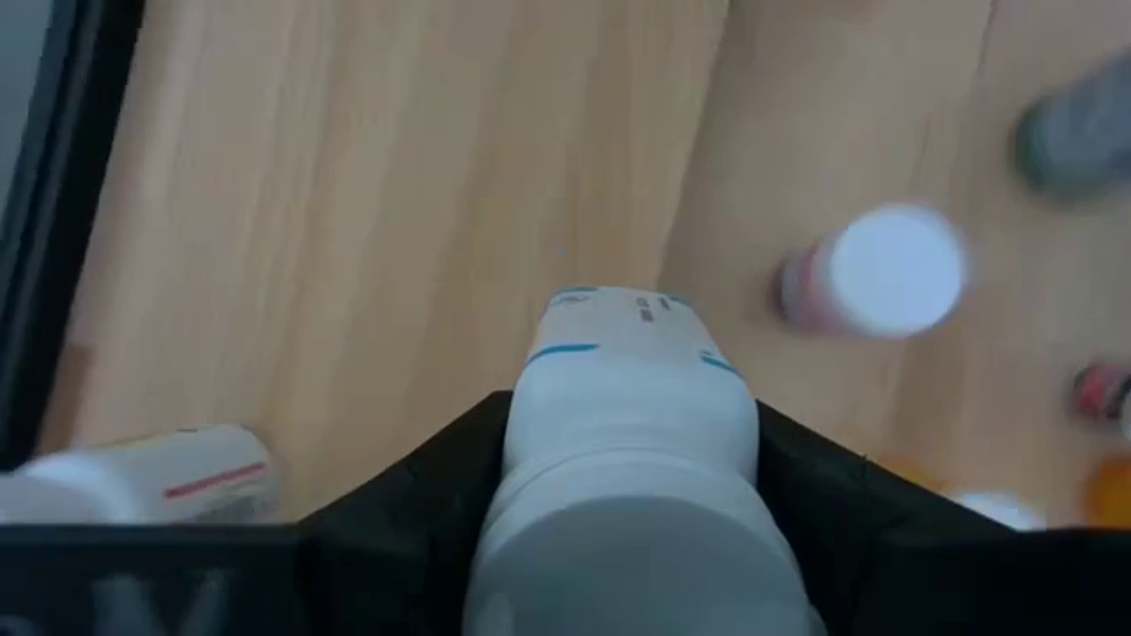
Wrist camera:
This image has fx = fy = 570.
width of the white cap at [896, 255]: 3.9 cm
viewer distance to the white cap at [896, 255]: 17.0 cm
